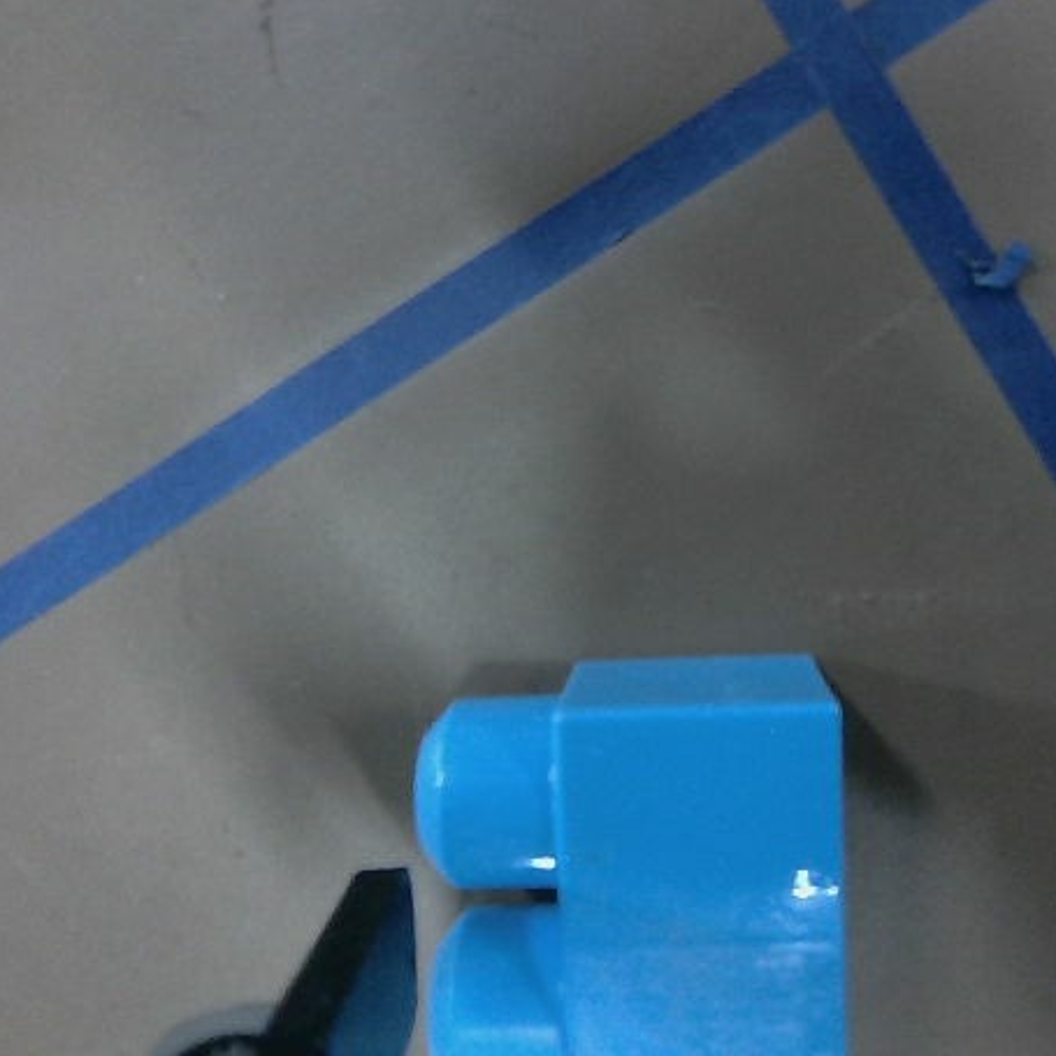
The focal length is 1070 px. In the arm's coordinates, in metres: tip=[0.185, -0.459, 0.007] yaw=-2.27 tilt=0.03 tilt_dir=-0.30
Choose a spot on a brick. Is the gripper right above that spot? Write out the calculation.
Brick: pixel (648, 873)
Where the gripper would land: (748, 888)
Offset right in the image ~ -0.014 m
Offset up in the image ~ 0.010 m
Image right, in the arm's axes = (cos(yaw), sin(yaw)) = (cos(-2.27), sin(-2.27)) = (-0.644, -0.765)
Image up, in the arm's axes = (-sin(yaw), cos(yaw)) = (0.765, -0.644)
Move = offset right * image right + offset up * image up = -0.014 * (-0.644, -0.765) + 0.010 * (0.765, -0.644) = (0.017, 0.004) m
Goal = tip + move = (0.185, -0.459) + (0.017, 0.004) = (0.202, -0.455) m
Length of the move = sqrt(0.017**2 + 0.004**2) = 0.017 m
Lined up (within 0.02 m)? 0.017 < 0.02, so yes
